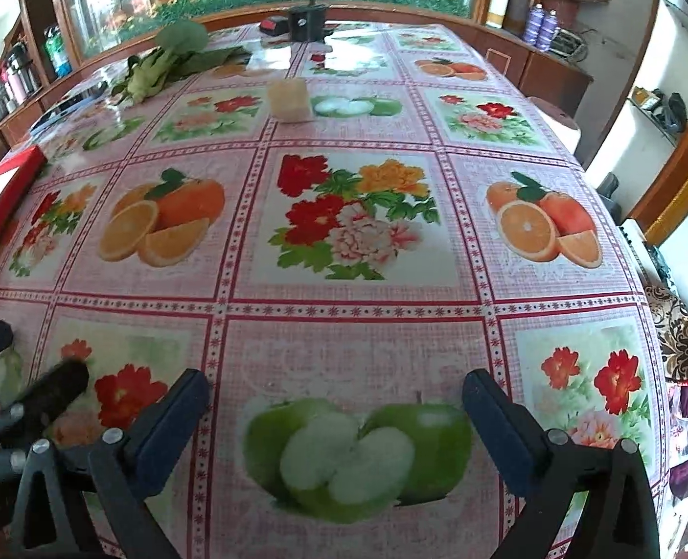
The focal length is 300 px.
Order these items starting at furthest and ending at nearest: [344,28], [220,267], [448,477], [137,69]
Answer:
[344,28]
[137,69]
[220,267]
[448,477]

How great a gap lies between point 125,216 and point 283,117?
129mm

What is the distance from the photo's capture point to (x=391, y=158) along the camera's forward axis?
18.2cm

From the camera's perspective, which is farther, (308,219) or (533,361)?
(308,219)

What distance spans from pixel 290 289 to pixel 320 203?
0.179ft

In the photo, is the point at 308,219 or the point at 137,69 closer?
the point at 308,219

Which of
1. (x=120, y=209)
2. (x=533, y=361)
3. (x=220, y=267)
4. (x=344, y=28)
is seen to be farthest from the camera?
(x=344, y=28)

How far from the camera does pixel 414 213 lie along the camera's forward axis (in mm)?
157

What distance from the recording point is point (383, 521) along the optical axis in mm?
82

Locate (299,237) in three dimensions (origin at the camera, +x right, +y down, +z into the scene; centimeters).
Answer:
(-2.2, -2.1, 14.7)

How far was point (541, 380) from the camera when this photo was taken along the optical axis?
0.356ft

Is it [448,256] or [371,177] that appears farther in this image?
[371,177]

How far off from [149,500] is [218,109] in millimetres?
282

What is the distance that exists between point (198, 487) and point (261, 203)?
0.468ft

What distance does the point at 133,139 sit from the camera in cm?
20.0

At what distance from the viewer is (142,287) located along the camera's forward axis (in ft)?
0.42

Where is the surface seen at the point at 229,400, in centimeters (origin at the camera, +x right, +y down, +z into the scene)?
(-4.5, 4.7, 10.5)

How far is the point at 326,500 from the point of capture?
0.09 m

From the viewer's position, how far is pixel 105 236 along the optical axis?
145 millimetres

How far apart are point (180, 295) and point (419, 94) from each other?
0.26m

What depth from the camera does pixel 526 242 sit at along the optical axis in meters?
0.15

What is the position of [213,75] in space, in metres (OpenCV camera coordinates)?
(-0.151, -0.242, 0.270)

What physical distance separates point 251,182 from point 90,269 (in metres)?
0.11
